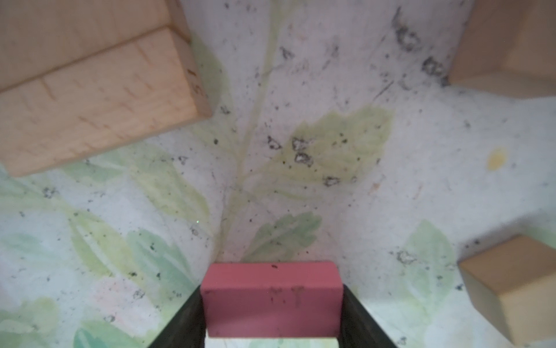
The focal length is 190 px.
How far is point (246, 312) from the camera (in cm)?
8.5
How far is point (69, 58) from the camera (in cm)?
6.0
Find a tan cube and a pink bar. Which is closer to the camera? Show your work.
Tan cube: at (504, 61), depth ≈ 5.4 cm
Pink bar: at (261, 300), depth ≈ 8.3 cm
Comparison: 5.4 < 8.3
Closer: tan cube
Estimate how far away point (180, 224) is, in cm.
9.1
